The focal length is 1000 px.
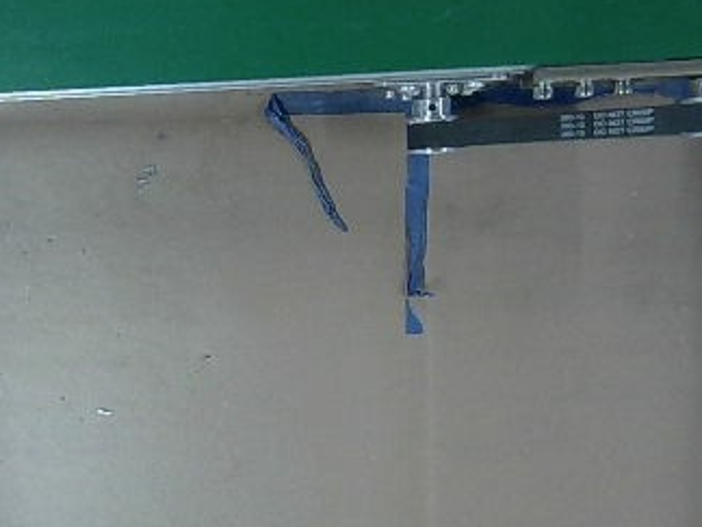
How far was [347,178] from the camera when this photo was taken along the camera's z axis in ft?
1.45

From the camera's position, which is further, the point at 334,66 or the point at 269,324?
the point at 269,324

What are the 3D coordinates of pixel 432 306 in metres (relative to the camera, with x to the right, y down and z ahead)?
(0.036, 0.019, 0.447)

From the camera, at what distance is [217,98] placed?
43.6 centimetres

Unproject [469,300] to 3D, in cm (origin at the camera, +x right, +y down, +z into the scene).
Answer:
(5.2, 1.6, 44.7)

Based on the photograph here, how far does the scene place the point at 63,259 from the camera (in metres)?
0.44

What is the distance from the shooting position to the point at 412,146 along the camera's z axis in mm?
400

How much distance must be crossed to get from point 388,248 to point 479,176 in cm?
5.0

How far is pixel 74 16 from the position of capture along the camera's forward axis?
0.36 meters

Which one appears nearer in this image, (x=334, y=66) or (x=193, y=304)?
(x=334, y=66)

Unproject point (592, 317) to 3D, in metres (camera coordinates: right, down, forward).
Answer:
(0.106, 0.024, 0.449)

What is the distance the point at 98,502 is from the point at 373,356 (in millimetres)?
142

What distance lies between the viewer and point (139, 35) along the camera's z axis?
36.4cm

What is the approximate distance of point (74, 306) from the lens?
44.2cm

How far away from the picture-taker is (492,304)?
1.468 feet

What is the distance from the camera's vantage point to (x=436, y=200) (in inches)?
17.43

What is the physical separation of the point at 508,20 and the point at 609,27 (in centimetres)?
3.6

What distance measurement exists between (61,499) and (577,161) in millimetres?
276

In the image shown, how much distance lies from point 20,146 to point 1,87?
0.241 ft

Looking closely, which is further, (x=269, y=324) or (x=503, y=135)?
(x=269, y=324)
